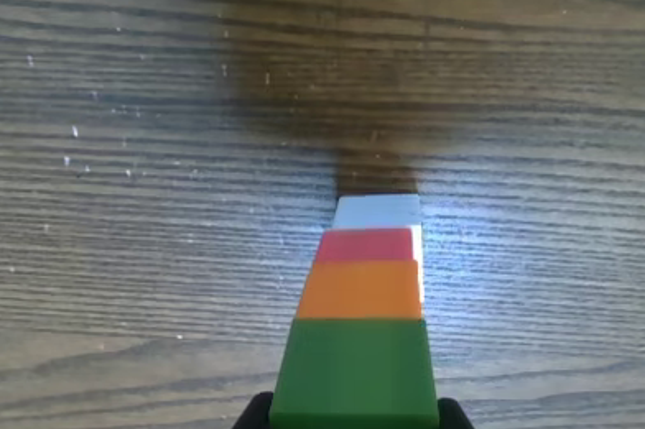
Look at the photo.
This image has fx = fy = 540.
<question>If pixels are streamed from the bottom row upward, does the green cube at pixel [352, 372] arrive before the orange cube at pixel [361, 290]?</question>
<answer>yes</answer>
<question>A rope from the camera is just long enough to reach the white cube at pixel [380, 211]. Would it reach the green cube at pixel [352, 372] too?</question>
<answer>yes</answer>
